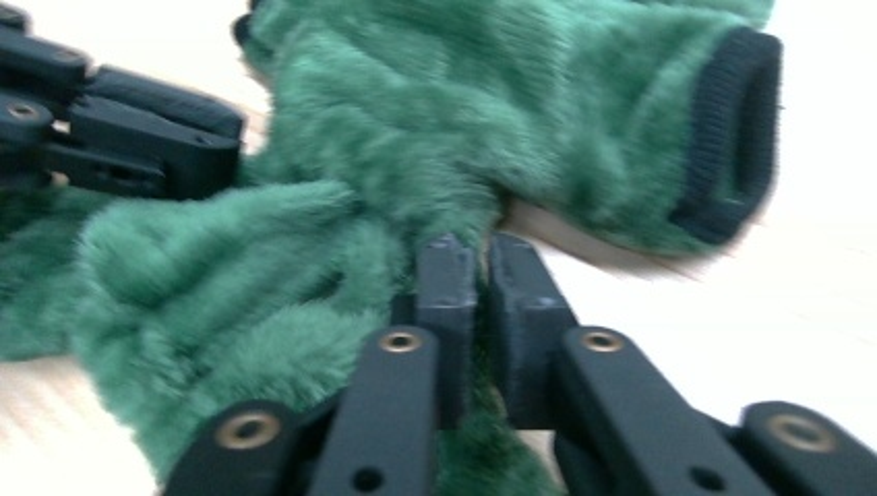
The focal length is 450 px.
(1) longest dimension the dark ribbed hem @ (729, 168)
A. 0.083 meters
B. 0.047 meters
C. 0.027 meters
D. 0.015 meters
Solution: B. 0.047 meters
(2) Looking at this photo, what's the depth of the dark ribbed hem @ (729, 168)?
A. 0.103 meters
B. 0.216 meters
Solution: A. 0.103 meters
